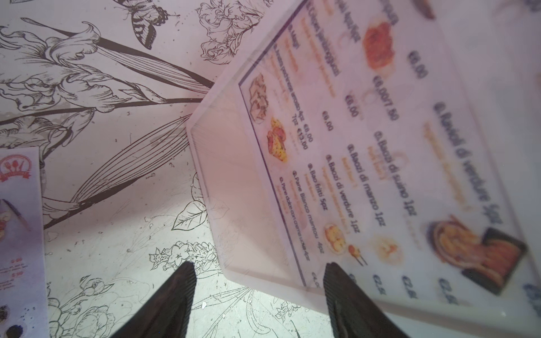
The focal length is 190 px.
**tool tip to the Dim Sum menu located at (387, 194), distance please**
67 millimetres from the fingertips.

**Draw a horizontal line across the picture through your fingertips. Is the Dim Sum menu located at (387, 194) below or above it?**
In the picture, the Dim Sum menu located at (387, 194) is above the fingertips.

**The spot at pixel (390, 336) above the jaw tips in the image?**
No.

